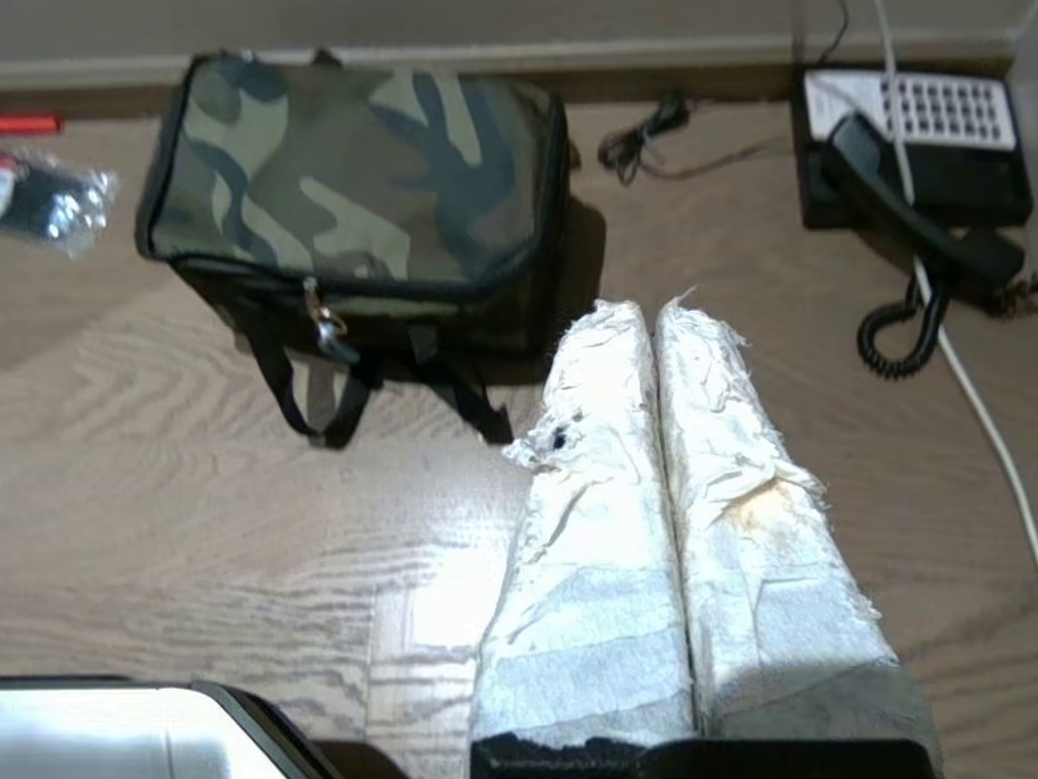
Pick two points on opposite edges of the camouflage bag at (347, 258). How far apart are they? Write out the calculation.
Physical size ≈ 32.6 cm
Opposite edges: (329, 446), (366, 67)
Apparent size = √((366 - 329)² + (446 - 67)²) = 381 px
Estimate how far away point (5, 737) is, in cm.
45.0
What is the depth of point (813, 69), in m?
0.839
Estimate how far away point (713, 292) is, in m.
0.809
